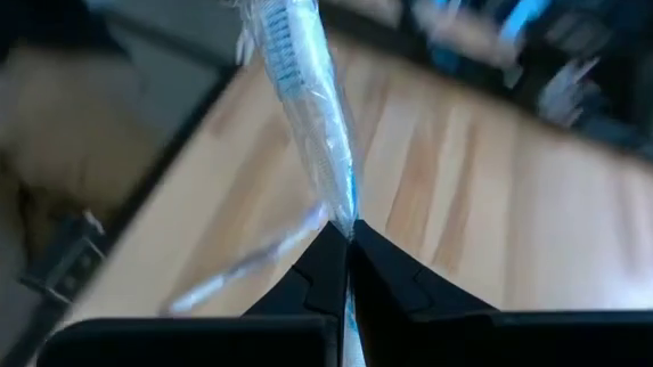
- Which is further off, pixel (226, 80) or pixel (168, 153)?
- Pixel (226, 80)
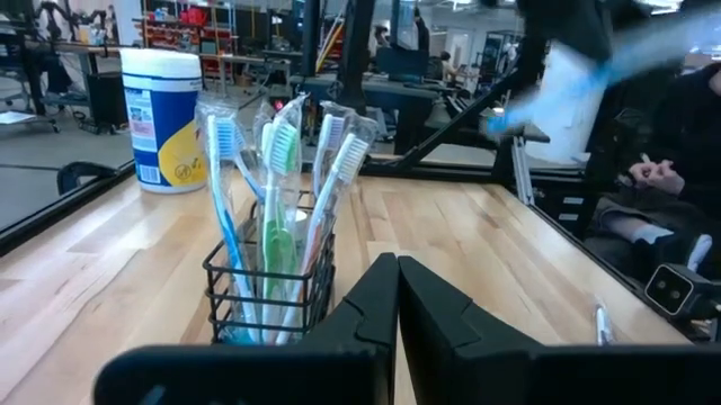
- Which is further off, pixel (619, 327) or pixel (169, 99)?
- Pixel (169, 99)
